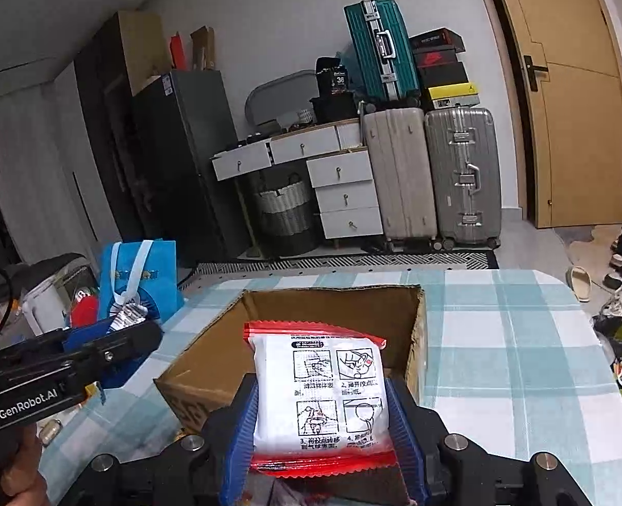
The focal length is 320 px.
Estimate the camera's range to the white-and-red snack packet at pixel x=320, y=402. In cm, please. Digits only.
10.3
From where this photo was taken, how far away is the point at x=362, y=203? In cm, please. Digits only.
188.6
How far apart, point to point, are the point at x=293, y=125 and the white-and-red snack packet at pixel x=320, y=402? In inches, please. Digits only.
82.8
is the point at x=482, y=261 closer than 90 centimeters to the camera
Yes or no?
no
